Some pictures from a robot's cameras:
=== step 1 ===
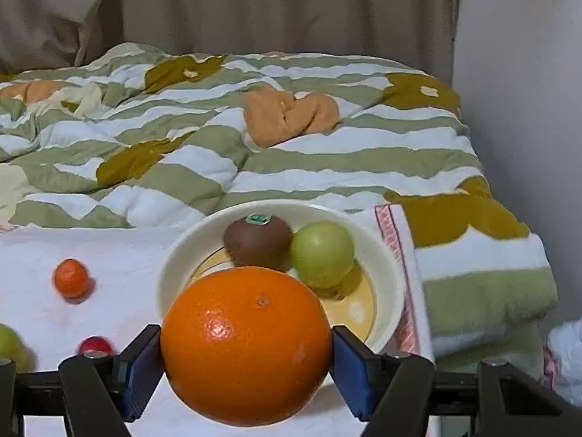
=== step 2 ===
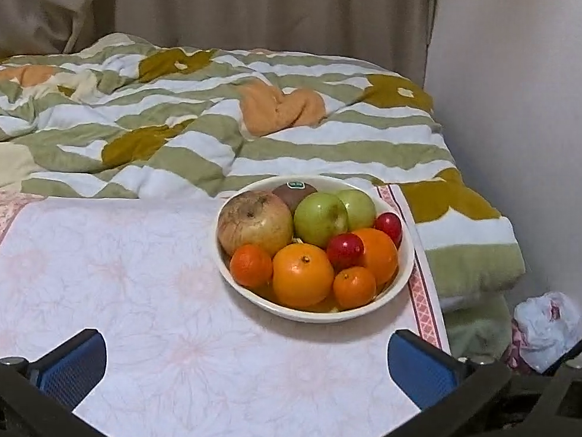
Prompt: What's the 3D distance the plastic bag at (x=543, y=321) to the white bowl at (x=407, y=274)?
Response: approx. 523 mm

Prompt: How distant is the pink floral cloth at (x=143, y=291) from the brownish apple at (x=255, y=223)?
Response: approx. 127 mm

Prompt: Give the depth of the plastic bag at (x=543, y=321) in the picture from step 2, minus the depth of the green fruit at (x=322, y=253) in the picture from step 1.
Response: 333 mm

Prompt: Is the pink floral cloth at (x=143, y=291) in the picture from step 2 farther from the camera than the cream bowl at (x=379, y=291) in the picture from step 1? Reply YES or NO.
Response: YES

